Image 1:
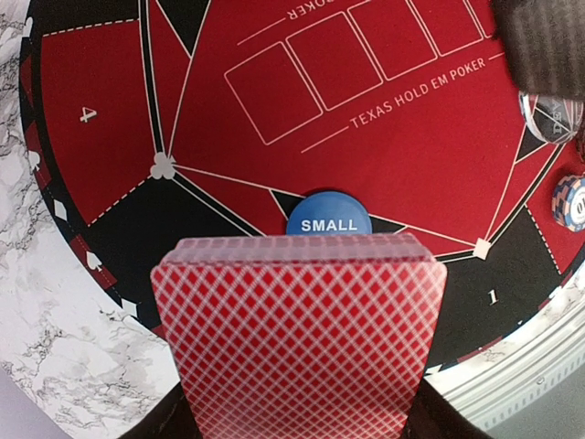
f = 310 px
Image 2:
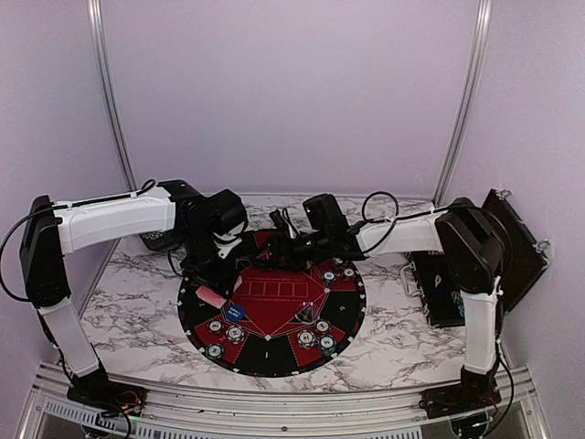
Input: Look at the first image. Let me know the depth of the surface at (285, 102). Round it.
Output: About 15 cm.
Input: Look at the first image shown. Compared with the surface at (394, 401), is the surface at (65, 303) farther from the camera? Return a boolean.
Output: True
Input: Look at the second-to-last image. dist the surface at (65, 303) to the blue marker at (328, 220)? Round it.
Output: About 22 cm.
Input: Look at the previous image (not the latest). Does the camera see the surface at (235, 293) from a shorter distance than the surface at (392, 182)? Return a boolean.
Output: True
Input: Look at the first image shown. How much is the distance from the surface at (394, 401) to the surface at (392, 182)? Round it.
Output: About 12 cm.
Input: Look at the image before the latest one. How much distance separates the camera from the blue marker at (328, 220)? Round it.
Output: About 17 cm.
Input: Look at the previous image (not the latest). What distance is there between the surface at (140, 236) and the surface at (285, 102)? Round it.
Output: About 12 cm.
